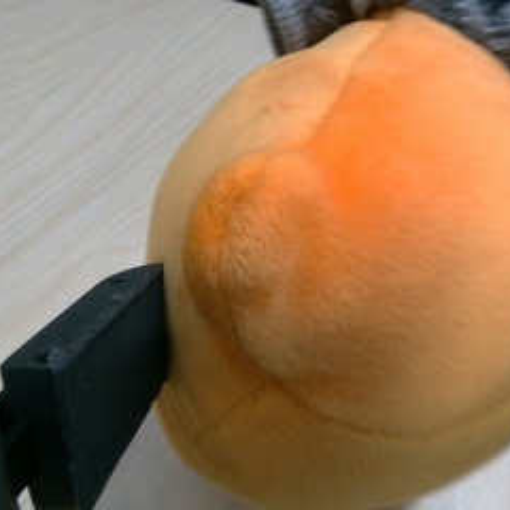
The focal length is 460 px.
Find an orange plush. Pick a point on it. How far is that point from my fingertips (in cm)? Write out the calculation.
Where the fingertips would meet: at (364, 285), depth: about 11.4 cm
Orange plush: at (372, 228), depth: about 6.9 cm
Ahead = object depth - fingertip depth = 6.9 - 11.4 = -4.5 cm
Right of the fingertips: about -0.2 cm
Down from the fingertips: about -1.1 cm
Straight-line distance = sqrt(ahead^2 + right^2 + down^2) = sqrt((-4.5)^2 + (-0.2)^2 + (-1.1)^2) = 4.6 cm
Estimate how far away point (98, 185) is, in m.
0.245
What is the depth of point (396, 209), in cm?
7.0
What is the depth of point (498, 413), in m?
0.080
